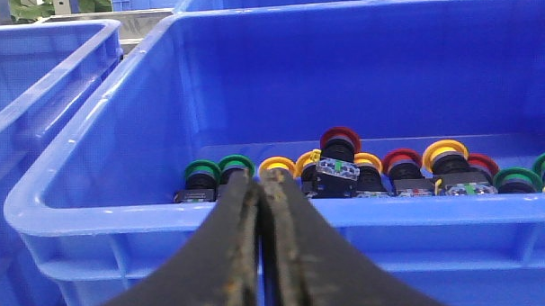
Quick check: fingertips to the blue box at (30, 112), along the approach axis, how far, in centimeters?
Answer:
17.2
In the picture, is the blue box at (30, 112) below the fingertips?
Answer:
no
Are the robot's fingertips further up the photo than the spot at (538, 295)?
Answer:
yes
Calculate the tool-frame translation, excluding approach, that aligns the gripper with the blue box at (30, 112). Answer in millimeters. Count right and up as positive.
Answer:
(-144, -36)
